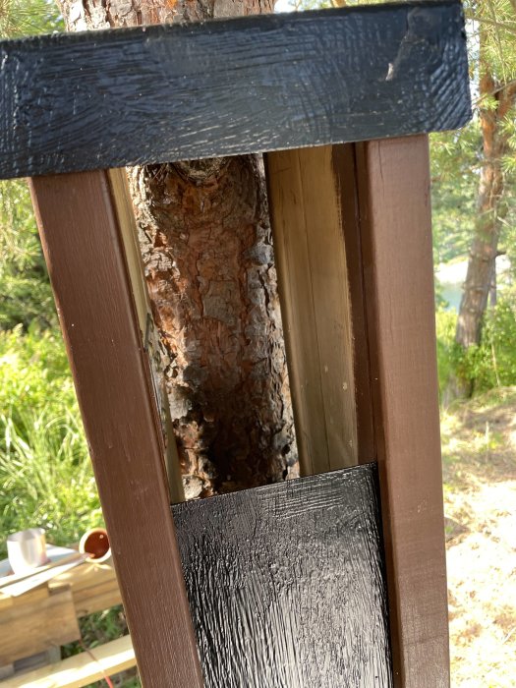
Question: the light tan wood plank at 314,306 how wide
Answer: about 0.077 m

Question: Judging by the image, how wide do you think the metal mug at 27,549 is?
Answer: about 0.099 m

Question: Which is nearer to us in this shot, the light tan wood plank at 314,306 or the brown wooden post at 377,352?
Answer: the brown wooden post

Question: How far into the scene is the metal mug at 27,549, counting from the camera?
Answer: about 2.052 m

